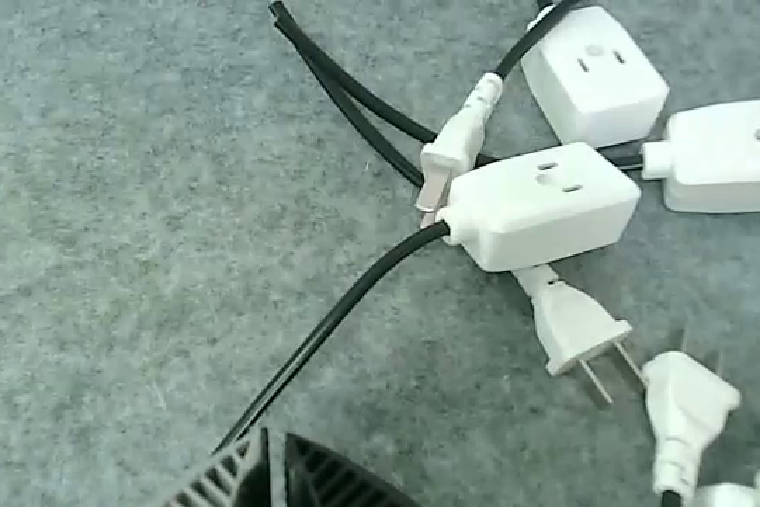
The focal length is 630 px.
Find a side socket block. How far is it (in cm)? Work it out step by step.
Position in the image: (734, 152)
Edge pixels: (715, 104), (715, 212)
Size in the image = 212 - 104 = 108 px
Actual size ~ 3.3 cm
Distance from the camera = focal length * actual size / size in the image = 630 * 3.3 / 108 = 19.2 cm
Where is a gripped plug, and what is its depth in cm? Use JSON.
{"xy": [684, 400], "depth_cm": 16.7}
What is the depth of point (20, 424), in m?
0.189
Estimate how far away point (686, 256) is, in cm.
20.1
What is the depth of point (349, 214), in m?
0.212
